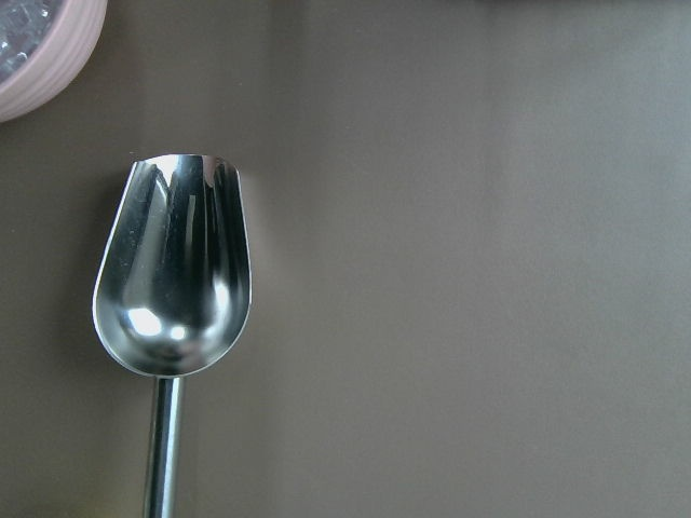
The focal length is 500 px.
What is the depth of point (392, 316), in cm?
35.0
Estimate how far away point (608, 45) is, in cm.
34.6
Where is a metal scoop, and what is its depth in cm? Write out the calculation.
Pixel: (174, 288)
Edge pixels: (93, 313), (227, 350)
Size in the image = √((227 - 93)² + (350 - 313)²) = 139 px
Physical size ≈ 8.6 cm
Depth = focal length × physical size / size in the image = 500 × 8.6 / 139 = 30.9 cm
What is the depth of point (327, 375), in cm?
35.1
